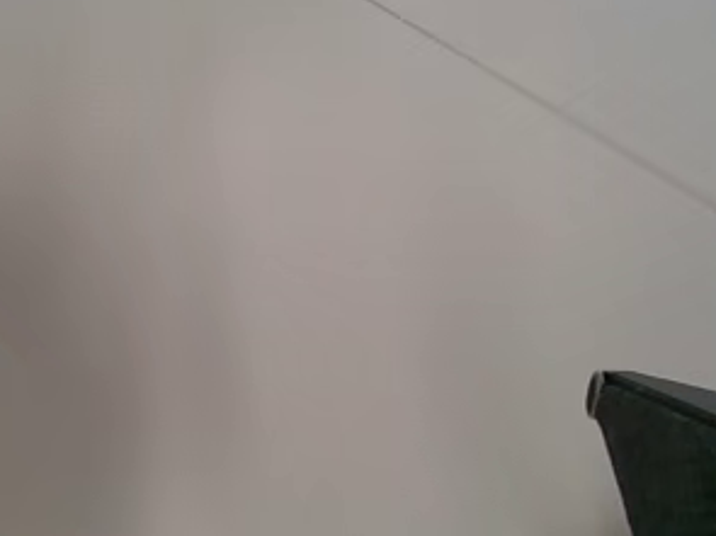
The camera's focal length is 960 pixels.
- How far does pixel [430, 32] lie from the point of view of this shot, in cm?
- 35.7 centimeters.
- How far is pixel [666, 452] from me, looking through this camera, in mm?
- 93 millimeters.
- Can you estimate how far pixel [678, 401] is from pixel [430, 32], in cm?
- 28.3 centimeters.
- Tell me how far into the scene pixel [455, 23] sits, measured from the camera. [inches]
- 14.2 inches.
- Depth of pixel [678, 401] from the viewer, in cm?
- 9.1 centimeters.
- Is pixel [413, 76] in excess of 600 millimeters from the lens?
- No.
